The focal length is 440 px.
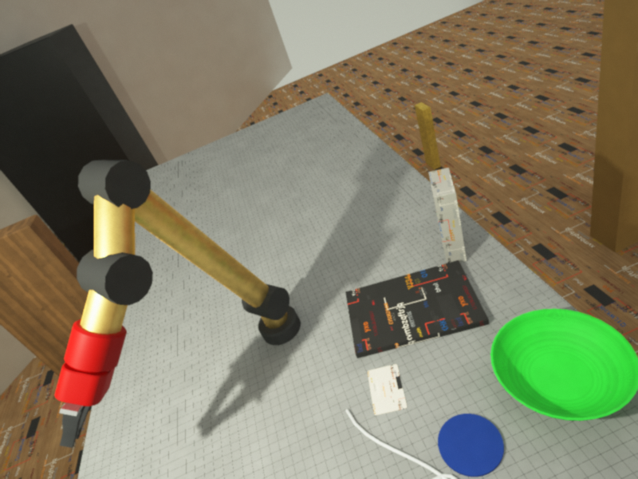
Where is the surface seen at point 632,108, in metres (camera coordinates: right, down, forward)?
(0.983, -0.408, 1.370)

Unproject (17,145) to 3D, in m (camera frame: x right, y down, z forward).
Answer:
(-1.535, -0.478, 2.229)

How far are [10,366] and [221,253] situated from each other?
2.232m

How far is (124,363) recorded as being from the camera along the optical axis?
0.998 m

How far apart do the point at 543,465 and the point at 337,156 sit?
1.082 m

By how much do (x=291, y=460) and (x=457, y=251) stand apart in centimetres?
50.2

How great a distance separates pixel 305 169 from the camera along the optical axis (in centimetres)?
146.1

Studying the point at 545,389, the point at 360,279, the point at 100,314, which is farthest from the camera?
the point at 360,279

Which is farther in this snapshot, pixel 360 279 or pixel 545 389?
pixel 360 279

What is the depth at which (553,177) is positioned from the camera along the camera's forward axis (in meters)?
2.189

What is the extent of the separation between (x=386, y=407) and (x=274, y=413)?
0.655 ft

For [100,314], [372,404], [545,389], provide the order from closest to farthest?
[100,314] → [545,389] → [372,404]

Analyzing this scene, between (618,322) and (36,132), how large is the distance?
2.694 meters

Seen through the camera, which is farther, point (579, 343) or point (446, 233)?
point (446, 233)

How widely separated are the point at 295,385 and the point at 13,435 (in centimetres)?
190.7

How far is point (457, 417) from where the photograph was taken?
2.165 ft

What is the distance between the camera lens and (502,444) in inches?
24.04

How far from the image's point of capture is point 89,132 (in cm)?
228.5

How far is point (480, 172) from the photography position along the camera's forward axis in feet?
7.936

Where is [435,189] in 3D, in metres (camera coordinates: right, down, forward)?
(0.223, -0.095, 0.833)

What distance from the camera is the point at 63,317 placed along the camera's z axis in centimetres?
162.8

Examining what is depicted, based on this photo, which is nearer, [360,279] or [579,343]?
[579,343]

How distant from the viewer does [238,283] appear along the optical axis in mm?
774
